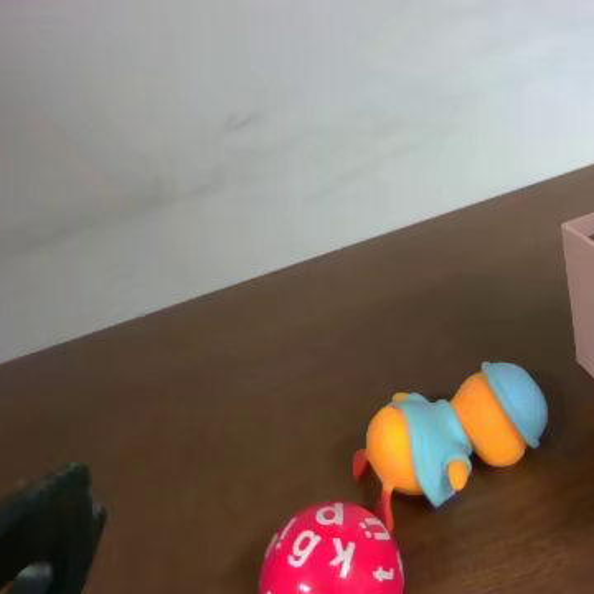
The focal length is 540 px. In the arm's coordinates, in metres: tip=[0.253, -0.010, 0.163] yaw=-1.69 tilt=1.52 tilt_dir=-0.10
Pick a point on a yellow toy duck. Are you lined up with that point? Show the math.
Yellow toy duck: pixel (428, 434)
Where the gripper would land if it went straight down: below the picture
Offset right in the picture ≈ -0.001 m
Offset up in the picture ≈ 0.149 m
Picture right, in the arm's axes = (cos(yaw), sin(yaw)) = (cos(-1.69), sin(-1.69)) = (-0.119, -0.993)
Picture up, in the arm's axes = (-sin(yaw), cos(yaw)) = (0.993, -0.119)
Move = offset right × picture right + offset up × picture up = -0.001 × (-0.119, -0.993) + 0.149 × (0.993, -0.119) = (0.148, -0.017) m
New position = tip + move = (0.253, -0.010) + (0.148, -0.017) = (0.401, -0.027) m
Length of the move = √(0.148² + (-0.017)²) = 0.149 m
Lined up (within 0.02 m)? 0.149 ≥ 0.02, so no
